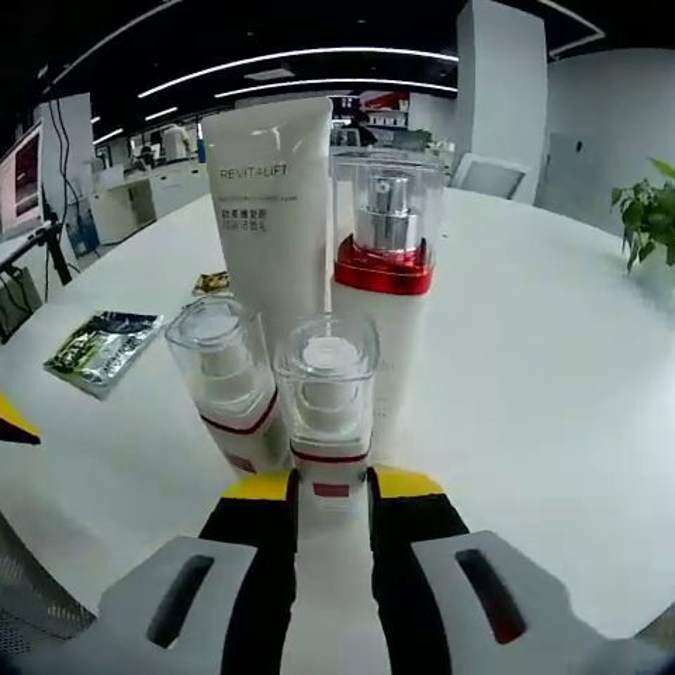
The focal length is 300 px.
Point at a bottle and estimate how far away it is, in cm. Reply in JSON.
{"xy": [326, 359], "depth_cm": 7.8}
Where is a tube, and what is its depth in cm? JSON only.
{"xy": [267, 151], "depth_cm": 9.4}
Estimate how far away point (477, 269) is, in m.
0.390
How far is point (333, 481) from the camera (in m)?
0.106
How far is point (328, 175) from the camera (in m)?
0.097
